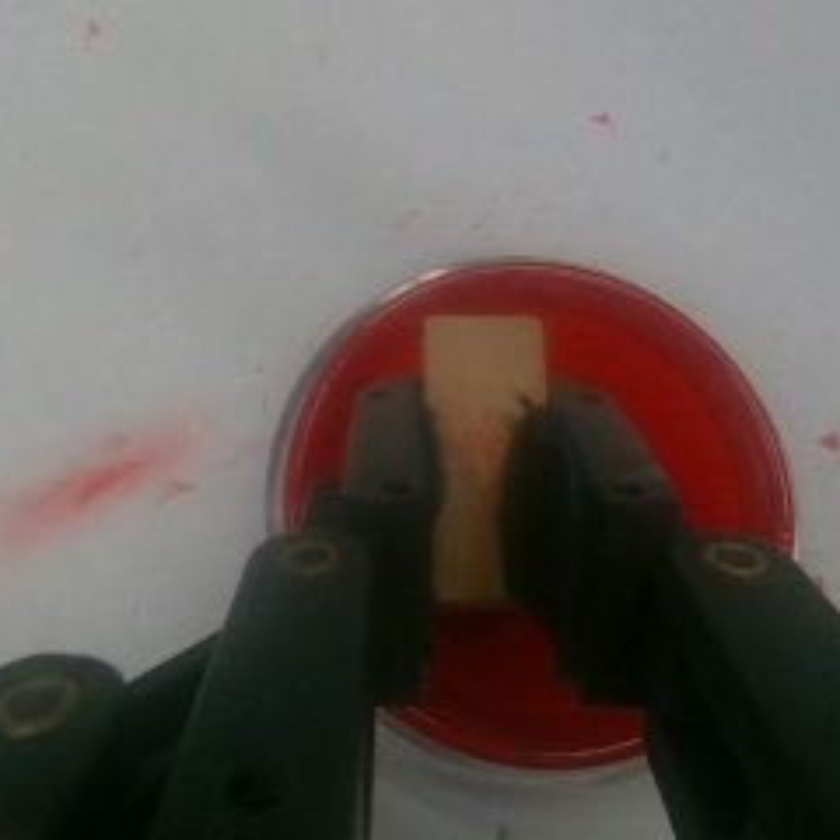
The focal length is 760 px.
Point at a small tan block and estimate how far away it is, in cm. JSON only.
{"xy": [481, 376], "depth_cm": 9.3}
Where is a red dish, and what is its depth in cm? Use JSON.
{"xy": [698, 421], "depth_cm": 11.7}
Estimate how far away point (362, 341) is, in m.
0.114
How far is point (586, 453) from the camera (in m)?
0.080
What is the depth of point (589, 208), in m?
0.144
